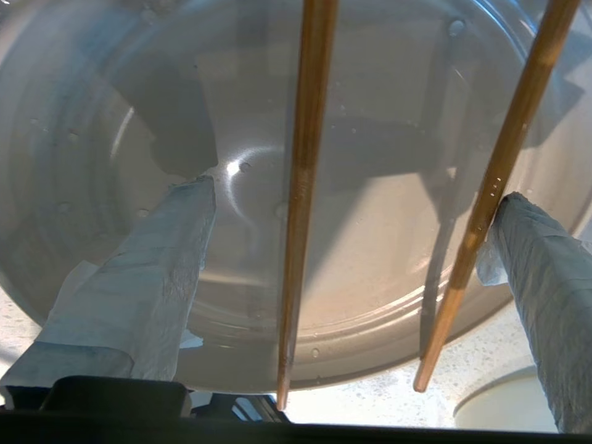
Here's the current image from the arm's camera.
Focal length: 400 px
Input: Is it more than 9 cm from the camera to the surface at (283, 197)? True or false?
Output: true
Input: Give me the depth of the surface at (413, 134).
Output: 13.9 cm
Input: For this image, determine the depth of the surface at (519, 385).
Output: 29.9 cm
